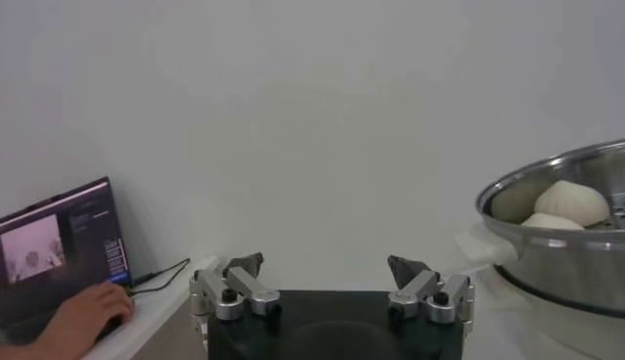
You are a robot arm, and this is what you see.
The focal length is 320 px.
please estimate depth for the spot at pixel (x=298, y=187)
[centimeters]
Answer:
68.4 cm
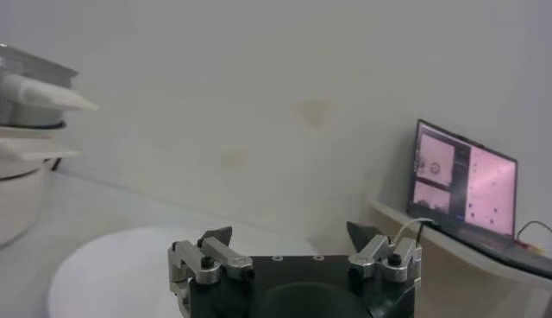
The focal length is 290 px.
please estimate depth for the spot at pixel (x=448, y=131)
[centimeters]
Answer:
78.5 cm
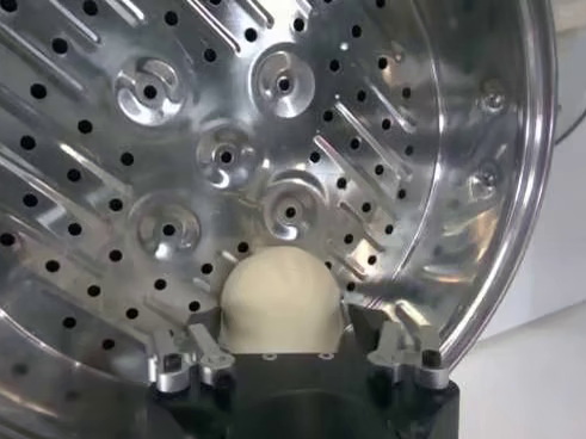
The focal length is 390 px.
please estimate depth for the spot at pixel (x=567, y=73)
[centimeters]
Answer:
48.1 cm
